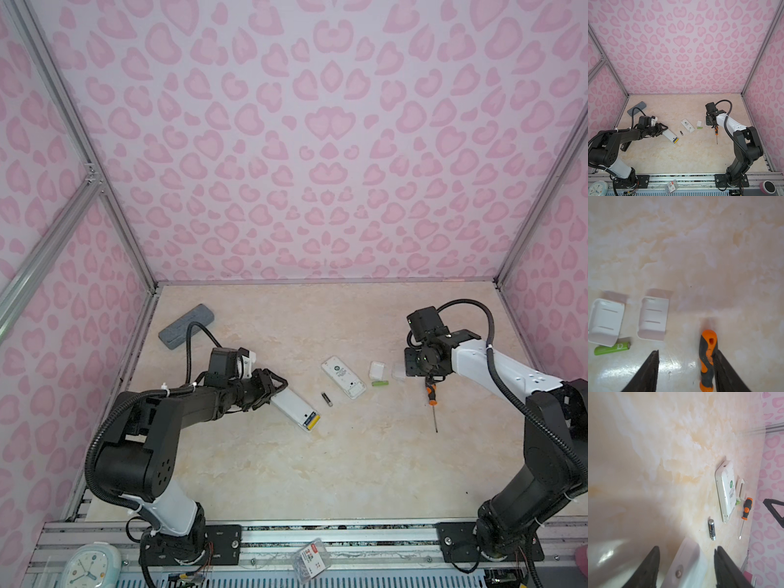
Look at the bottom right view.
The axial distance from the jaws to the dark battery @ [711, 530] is 8.7 centimeters.
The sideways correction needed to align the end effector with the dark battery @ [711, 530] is 4.7 centimeters right.
